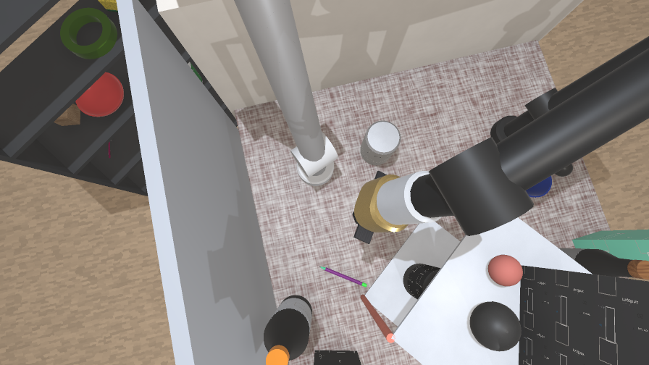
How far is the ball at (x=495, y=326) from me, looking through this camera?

39.4 centimetres

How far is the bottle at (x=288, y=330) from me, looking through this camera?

53.0 centimetres

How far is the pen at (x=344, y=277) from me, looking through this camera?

75.5 centimetres

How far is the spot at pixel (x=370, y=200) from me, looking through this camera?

41.4 centimetres

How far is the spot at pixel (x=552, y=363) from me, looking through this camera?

37.6 centimetres

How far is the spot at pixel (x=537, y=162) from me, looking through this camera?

26.1 centimetres

